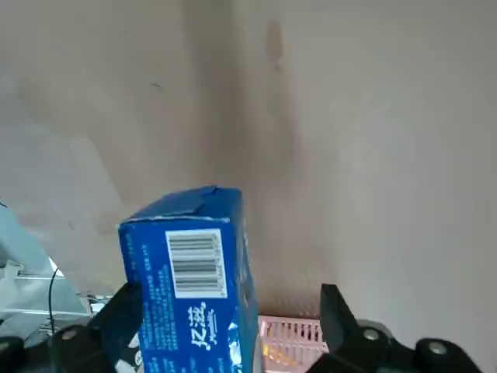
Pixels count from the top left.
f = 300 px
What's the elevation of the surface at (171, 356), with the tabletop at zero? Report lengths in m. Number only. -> 0.398
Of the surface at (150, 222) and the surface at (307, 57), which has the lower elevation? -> surface at (307, 57)
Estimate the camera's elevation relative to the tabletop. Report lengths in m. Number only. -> 0.466
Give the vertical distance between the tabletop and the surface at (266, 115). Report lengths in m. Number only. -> 0.000
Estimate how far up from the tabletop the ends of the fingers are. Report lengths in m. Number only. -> 0.370
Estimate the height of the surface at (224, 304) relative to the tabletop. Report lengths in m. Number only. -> 0.383
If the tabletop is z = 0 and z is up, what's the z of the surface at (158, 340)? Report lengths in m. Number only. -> 0.395
